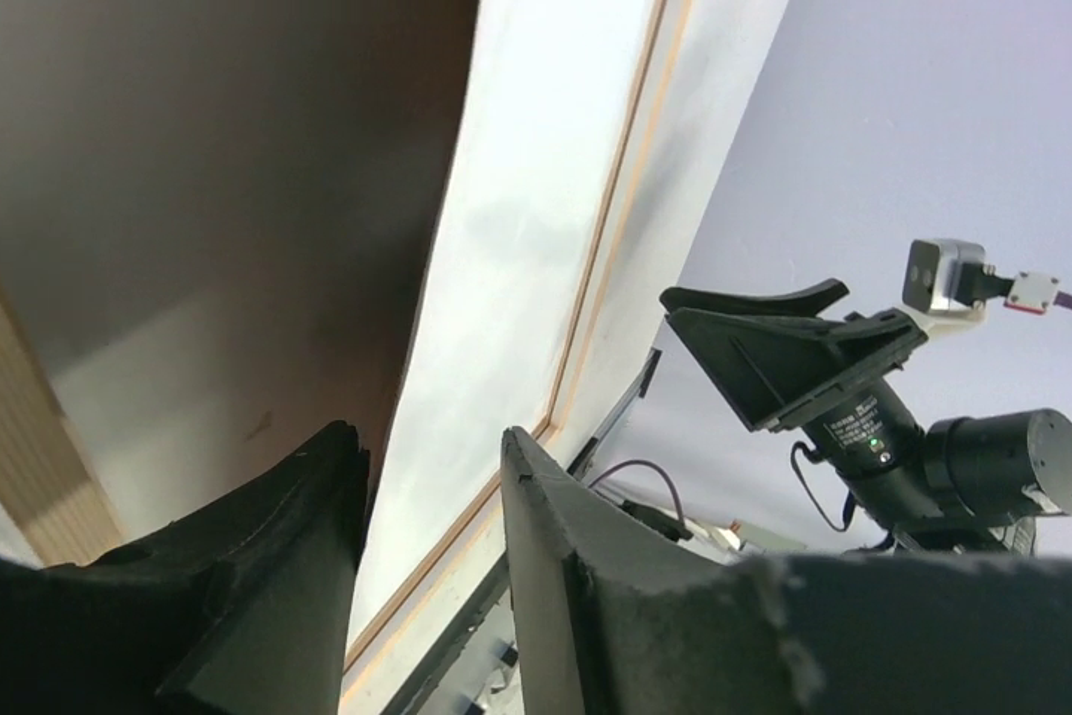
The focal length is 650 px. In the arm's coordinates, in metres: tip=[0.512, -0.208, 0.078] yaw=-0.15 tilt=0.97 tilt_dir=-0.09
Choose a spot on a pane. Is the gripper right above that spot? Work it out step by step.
Pane: pixel (557, 48)
Going straight down, the gripper lands at: (238, 327)
Offset right in the picture ≈ 0.164 m
Offset up in the picture ≈ 0.022 m
Picture right, in the arm's axes = (cos(yaw), sin(yaw)) = (cos(-0.15), sin(-0.15)) = (0.989, -0.149)
Picture up, in the arm's axes = (-sin(yaw), cos(yaw)) = (0.149, 0.989)
Move = offset right × picture right + offset up × picture up = 0.164 × (0.989, -0.149) + 0.022 × (0.149, 0.989) = (0.165, -0.003) m
Target = tip + move = (0.512, -0.208) + (0.165, -0.003) = (0.677, -0.211) m
Length of the move = √(0.165² + (-0.003)²) = 0.165 m
Lined up (within 0.02 m)? 0.165 ≥ 0.02, so no
